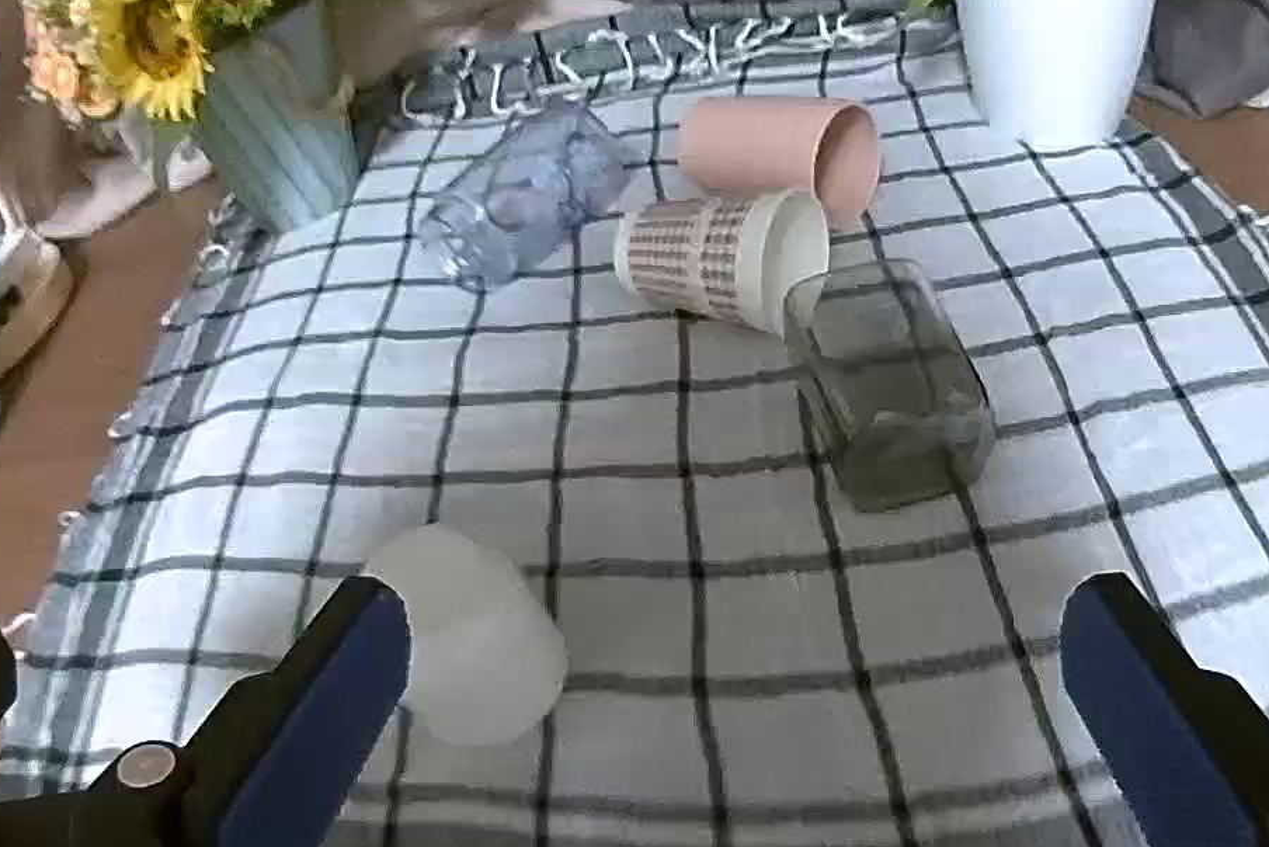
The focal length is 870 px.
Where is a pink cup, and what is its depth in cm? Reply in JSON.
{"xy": [739, 141], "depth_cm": 47.4}
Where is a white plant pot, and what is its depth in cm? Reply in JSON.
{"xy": [1052, 9], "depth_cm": 45.5}
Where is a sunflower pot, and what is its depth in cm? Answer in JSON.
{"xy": [280, 141], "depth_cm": 53.5}
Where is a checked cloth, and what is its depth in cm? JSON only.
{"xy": [809, 750], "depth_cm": 27.1}
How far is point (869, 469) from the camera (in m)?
0.319
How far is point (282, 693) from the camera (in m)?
0.079
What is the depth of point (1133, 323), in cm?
39.9
